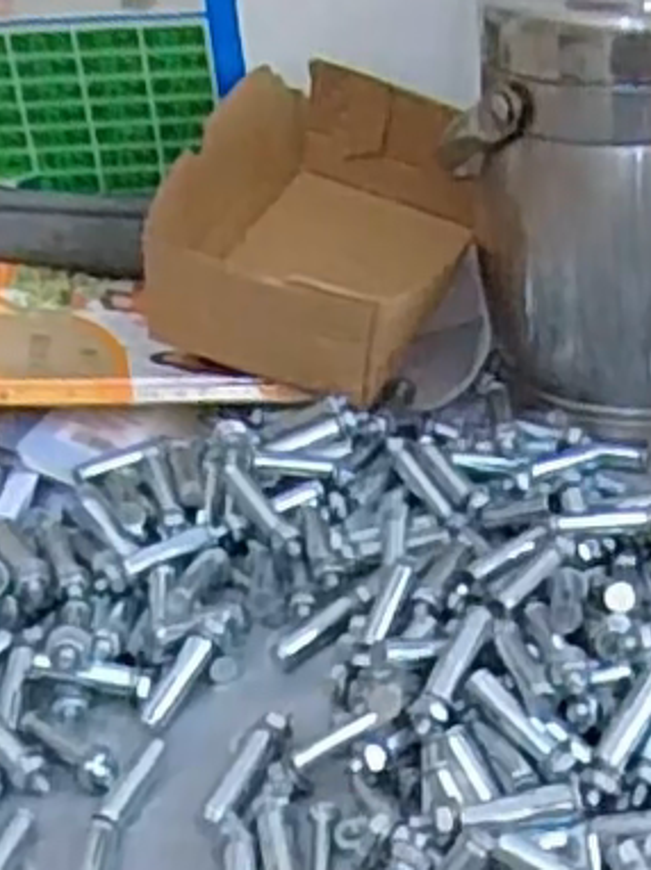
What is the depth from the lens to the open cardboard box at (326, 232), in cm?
72.7
